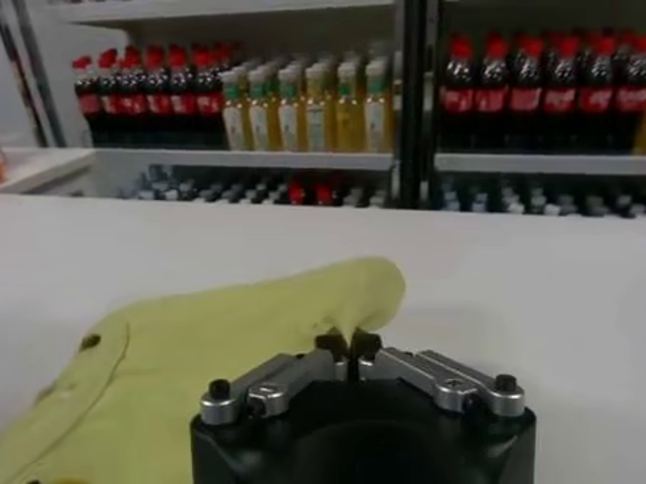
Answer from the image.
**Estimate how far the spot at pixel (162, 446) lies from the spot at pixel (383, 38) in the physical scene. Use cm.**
122.2 cm

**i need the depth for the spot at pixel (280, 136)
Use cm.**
111.1 cm

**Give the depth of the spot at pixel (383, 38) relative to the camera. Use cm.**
122.9 cm

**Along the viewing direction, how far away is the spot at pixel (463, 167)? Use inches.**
39.1 in

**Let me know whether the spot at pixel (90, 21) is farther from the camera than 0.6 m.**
yes

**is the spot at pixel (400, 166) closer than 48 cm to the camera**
no

